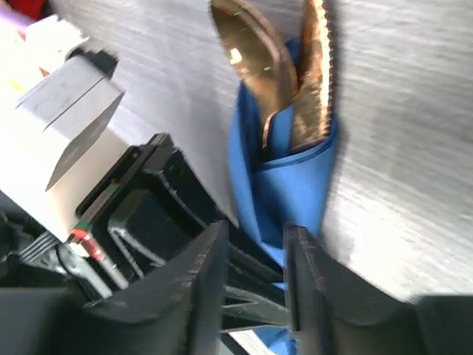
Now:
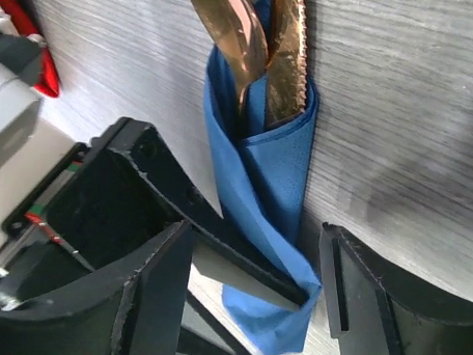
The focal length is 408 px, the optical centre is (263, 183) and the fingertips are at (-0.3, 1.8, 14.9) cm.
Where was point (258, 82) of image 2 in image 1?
[284, 112]
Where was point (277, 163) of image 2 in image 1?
[299, 184]
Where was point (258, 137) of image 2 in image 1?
[281, 160]
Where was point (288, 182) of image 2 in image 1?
[308, 201]
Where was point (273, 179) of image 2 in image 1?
[294, 197]
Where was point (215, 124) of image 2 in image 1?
[239, 148]
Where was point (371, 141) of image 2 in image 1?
[387, 165]
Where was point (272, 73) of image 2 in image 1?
[297, 105]
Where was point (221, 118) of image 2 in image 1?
[245, 144]
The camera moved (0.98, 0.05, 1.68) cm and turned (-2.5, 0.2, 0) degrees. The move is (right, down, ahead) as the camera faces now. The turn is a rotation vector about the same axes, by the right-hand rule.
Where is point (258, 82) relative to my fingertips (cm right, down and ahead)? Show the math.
In image 1: (284, 112)
Lens distortion: small
With the camera's turn undone = (284, 112) rotated by (2.5, -0.2, 0) degrees = (283, 94)
Parallax in x = 283 - 258 = 25 px
Pixels from centre = 283 - 263 = 20 px
Depth = (focal length * move right - pixels from centre * move ahead) / parallax = (408 * 0.98 - 20 * 1.68) / 25 = (399.84 - 33.6) / 25 = 366.24 / 25 = 14.6 cm
Right of the camera = (x - centre x) * depth / focal length = (258 - 263) * 14.6 / 408 = -0.2 cm
Down from the camera = (y - centre y) * depth / focal length = (82 - 183) * 14.6 / 408 = -3.6 cm
Offset = (right, down, depth) - fingertips = (-0.2, -3.6, 14.6) - (-0.3, 1.8, 14.9) = (0.1, -5.4, -0.3) cm
If I closed now, would that point be between the fingertips? no
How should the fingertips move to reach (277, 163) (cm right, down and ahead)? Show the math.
In image 1: (299, 184)
Lens distortion: small
With the camera's turn undone = (299, 184) rotated by (2.5, -0.2, 0) degrees = (298, 166)
Parallax in x = 298 - 277 = 21 px
Pixels from centre = 298 - 263 = 35 px
Depth = (focal length * move right - pixels from centre * move ahead) / parallax = (408 * 0.98 - 35 * 1.68) / 21 = (399.84 - 58.8) / 21 = 341.04 / 21 = 16.2 cm
Right of the camera = (x - centre x) * depth / focal length = (277 - 263) * 16.2 / 408 = 0.6 cm
Down from the camera = (y - centre y) * depth / focal length = (163 - 183) * 16.2 / 408 = -0.8 cm
Offset = (right, down, depth) - fingertips = (0.6, -0.8, 16.2) - (-0.3, 1.8, 14.9) = (0.9, -2.6, 1.3) cm
If I closed now, would that point be between the fingertips? no
